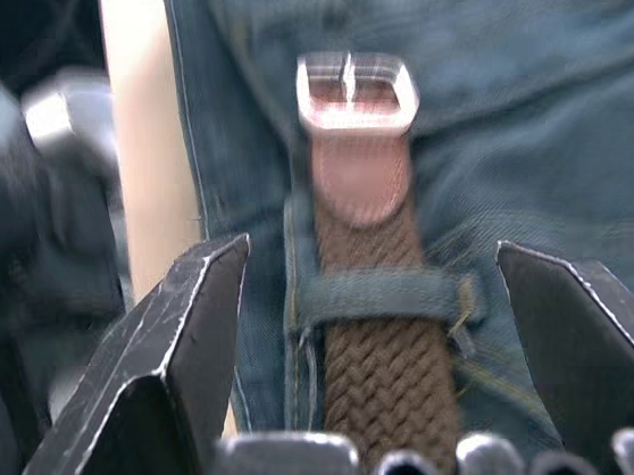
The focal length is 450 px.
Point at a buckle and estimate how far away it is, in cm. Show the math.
Location: (350, 94)
Endpoints: (296, 93), (417, 95)
Size in the image = √((417 − 296)² + (95 − 93)²) = 121 px
True size ≈ 4.7 cm
Depth = focal length × true size ÷ size in the image = 450 × 4.7 ÷ 121 = 17.5 cm
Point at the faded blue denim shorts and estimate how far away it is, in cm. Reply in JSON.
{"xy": [555, 46], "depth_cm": 17.7}
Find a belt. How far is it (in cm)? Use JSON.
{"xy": [390, 400], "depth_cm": 12.6}
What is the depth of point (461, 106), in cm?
17.3
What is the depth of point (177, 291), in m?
0.069
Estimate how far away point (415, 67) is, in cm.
18.5
